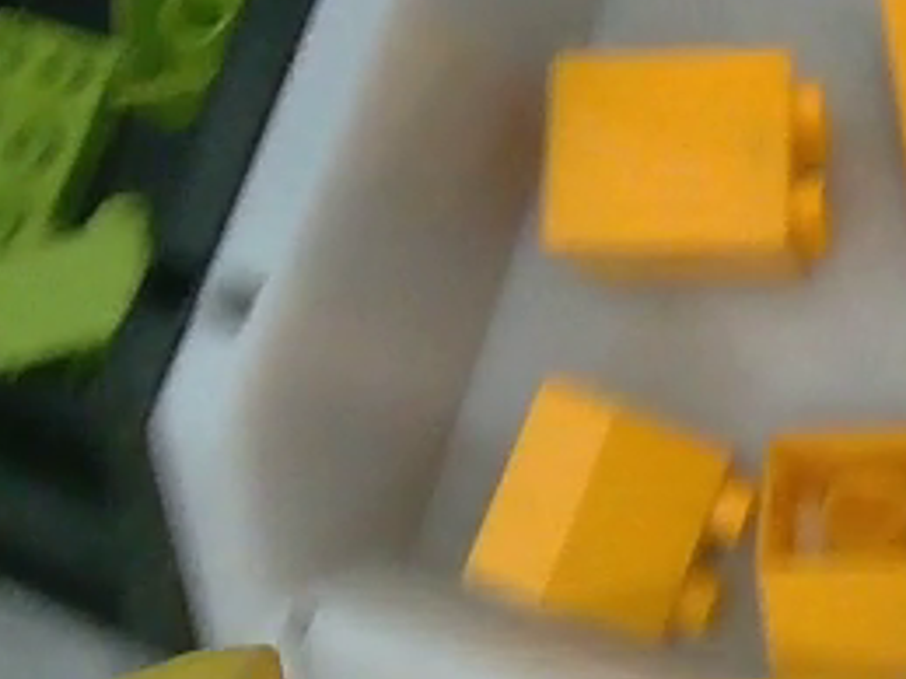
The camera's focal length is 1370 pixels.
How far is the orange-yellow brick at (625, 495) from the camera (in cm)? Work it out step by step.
Physical span ~ 3.1 cm
Opposite edges: (578, 615), (656, 420)
Apparent span = sqrt((656 - 578)**2 + (615 - 420)**2) = 210 px
Depth = focal length * physical span / apparent span = 1370 * 3.1 / 210 = 20.2 cm
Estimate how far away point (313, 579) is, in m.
0.199
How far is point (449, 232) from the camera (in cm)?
21.6
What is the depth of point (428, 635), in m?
0.193
